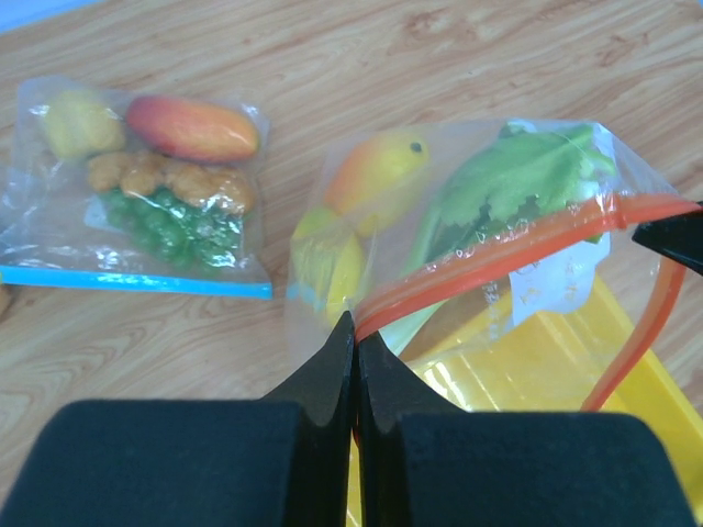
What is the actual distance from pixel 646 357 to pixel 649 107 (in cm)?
31.0

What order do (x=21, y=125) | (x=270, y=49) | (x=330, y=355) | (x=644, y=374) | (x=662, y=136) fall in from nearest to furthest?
(x=330, y=355)
(x=21, y=125)
(x=644, y=374)
(x=270, y=49)
(x=662, y=136)

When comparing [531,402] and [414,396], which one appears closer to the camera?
[414,396]

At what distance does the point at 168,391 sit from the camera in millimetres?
367

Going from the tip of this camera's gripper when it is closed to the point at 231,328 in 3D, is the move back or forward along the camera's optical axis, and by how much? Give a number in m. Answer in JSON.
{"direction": "forward", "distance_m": 0.235}

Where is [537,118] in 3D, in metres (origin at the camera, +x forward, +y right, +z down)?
(0.474, 0.199, -0.166)

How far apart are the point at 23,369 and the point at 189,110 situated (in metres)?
0.257

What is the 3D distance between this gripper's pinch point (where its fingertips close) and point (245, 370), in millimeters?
261

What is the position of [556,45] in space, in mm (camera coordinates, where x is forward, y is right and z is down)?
(497, 231, -259)

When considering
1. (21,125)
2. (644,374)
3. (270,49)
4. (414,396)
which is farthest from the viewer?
(270,49)

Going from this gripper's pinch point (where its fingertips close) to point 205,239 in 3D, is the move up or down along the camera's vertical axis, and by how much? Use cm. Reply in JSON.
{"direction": "up", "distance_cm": 4.3}

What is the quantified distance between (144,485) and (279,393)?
0.051 metres

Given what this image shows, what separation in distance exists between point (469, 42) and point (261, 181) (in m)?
0.286

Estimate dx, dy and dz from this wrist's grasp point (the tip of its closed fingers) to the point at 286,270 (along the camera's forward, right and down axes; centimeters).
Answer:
(25.2, -6.7, -1.7)

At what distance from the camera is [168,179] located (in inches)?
13.89

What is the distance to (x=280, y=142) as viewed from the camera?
425mm

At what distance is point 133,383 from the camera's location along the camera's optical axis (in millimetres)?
364

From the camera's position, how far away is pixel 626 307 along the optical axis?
447 millimetres

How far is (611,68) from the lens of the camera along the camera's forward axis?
503 mm

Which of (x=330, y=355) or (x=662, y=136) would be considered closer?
(x=330, y=355)

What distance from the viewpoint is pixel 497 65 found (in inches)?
18.89

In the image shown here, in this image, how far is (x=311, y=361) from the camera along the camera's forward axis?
99 mm

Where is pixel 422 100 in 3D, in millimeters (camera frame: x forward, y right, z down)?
(457, 68, -178)

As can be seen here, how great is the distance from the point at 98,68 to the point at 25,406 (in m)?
0.315

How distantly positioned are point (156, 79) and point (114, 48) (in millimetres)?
52

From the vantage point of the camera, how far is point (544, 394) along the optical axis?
413 mm

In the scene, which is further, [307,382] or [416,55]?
[416,55]
